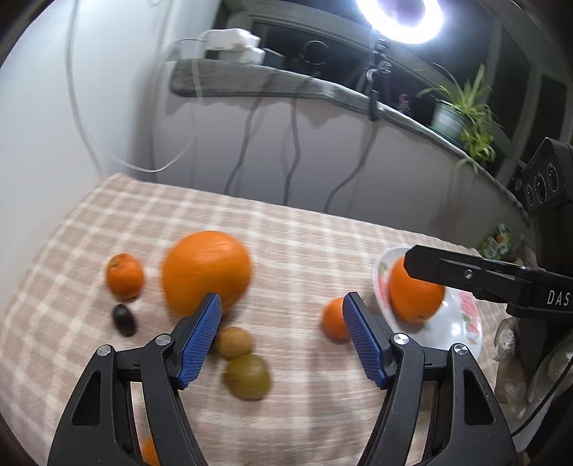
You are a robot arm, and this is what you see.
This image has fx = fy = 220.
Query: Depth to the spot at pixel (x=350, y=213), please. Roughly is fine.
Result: 56cm
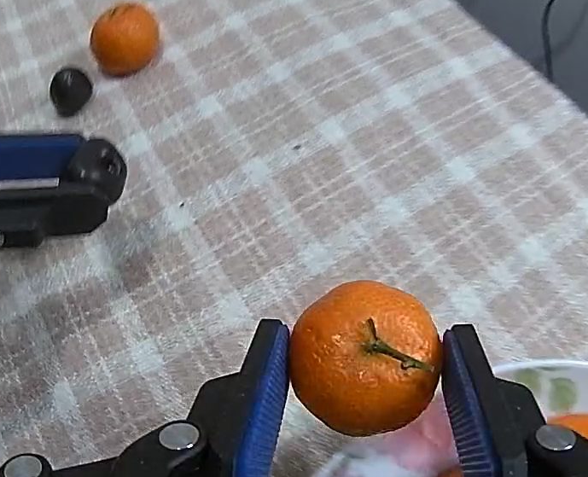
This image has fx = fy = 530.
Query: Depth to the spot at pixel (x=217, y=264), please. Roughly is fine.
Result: 21cm
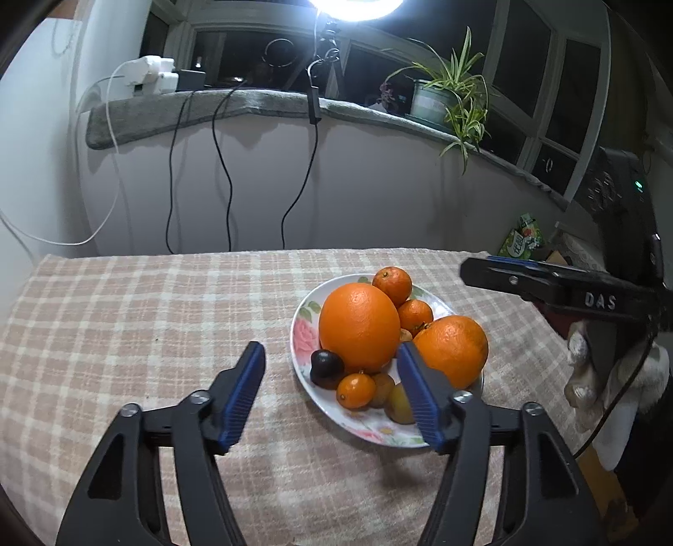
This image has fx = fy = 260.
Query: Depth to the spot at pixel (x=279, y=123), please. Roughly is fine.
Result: 37cm
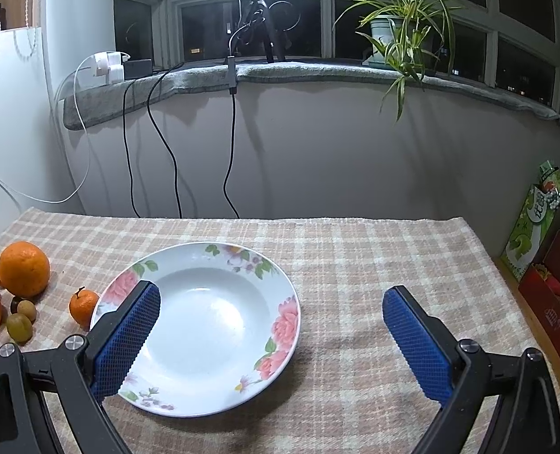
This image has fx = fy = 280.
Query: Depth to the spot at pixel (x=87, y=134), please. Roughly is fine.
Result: 48cm
